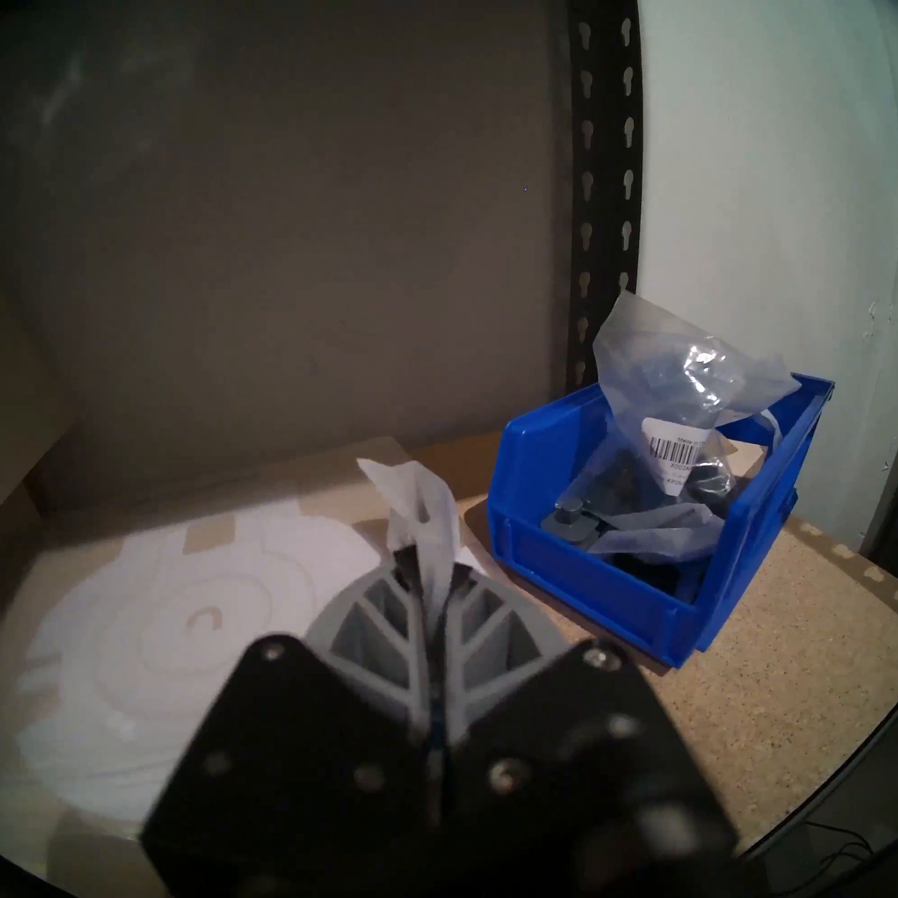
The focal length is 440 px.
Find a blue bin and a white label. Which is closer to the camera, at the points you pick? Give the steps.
Blue bin: pixel (551, 441), depth ≈ 21.6 cm
White label: pixel (676, 444), depth ≈ 17.7 cm
Comparison: 17.7 < 21.6
Closer: white label
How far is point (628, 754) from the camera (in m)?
0.056
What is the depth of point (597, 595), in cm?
17.4
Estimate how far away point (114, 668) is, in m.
0.122
